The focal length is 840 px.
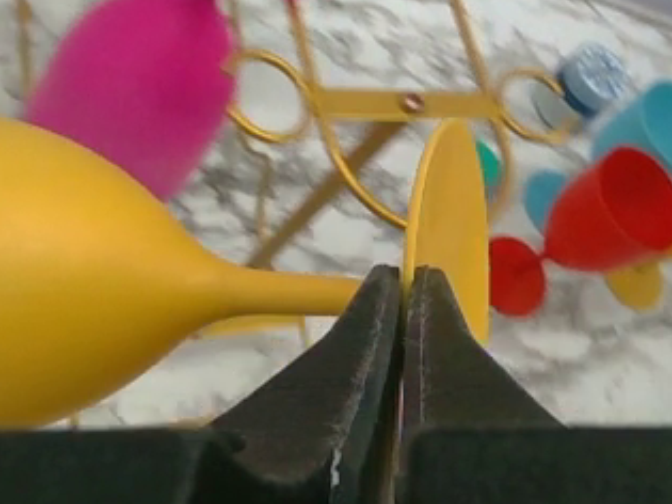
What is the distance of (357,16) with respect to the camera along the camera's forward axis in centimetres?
75.8

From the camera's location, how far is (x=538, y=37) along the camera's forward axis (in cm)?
84.9

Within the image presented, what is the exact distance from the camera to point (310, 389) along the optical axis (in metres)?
0.092

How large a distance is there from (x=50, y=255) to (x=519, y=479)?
0.375 feet

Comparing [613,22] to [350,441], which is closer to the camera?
[350,441]

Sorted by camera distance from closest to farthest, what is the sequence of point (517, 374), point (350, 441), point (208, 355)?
point (350, 441), point (208, 355), point (517, 374)

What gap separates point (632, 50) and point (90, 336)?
2.916 feet

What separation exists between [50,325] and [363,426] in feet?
0.230

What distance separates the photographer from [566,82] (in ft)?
2.510

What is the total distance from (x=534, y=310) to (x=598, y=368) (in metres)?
0.080

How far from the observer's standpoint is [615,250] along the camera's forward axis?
0.578 metres

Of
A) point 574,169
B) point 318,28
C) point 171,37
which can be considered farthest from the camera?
point 574,169

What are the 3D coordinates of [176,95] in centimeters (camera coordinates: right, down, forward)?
(-6.6, -6.6, 35.7)

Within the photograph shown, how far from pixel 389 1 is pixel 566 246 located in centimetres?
31.5

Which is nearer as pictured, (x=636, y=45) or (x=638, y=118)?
(x=638, y=118)

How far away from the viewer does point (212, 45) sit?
1.159ft

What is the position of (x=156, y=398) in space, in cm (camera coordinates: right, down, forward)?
(-11.4, 9.3, 57.2)

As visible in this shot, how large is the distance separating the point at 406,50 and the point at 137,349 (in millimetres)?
662

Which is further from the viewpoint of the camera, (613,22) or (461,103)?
(613,22)

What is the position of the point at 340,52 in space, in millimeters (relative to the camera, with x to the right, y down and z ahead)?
(4, -177, 734)

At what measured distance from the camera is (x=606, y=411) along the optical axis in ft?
2.336

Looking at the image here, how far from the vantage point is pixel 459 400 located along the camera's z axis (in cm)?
8.7

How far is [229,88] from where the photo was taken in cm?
37.6
